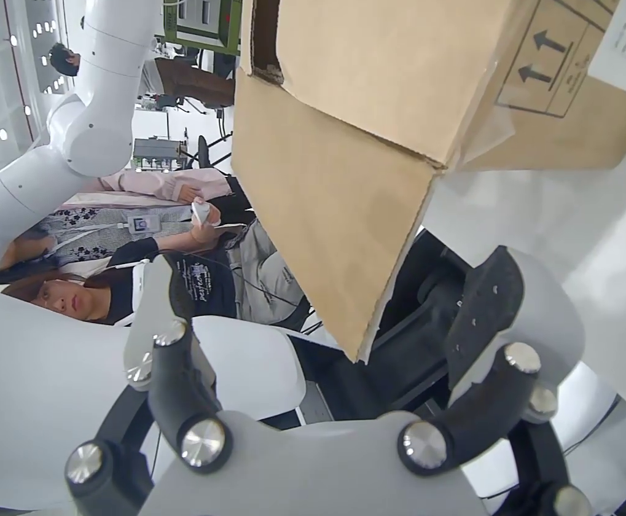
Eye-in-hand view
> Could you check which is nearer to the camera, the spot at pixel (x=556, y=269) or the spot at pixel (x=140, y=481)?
The spot at pixel (x=140, y=481).
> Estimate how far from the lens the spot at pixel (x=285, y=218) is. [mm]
233 mm.
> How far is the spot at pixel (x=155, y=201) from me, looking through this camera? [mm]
1179 mm.
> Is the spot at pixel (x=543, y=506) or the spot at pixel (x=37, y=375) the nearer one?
The spot at pixel (x=543, y=506).
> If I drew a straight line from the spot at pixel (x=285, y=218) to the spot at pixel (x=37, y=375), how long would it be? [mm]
313 mm.
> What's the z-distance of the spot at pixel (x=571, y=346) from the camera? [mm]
69 mm.
